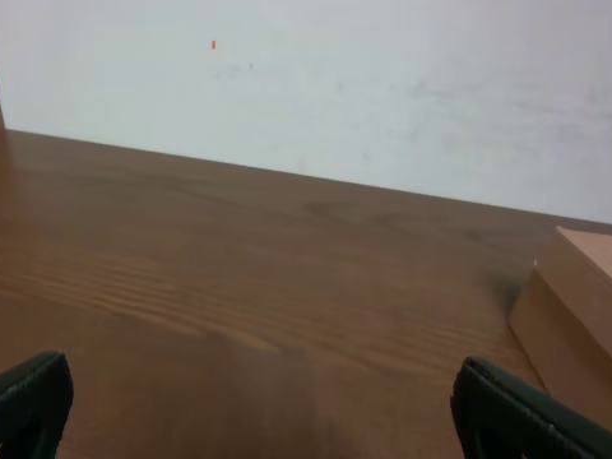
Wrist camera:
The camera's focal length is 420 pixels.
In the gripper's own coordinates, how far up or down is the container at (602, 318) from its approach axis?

3.8 inches down

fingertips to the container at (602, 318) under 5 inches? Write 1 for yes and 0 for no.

0

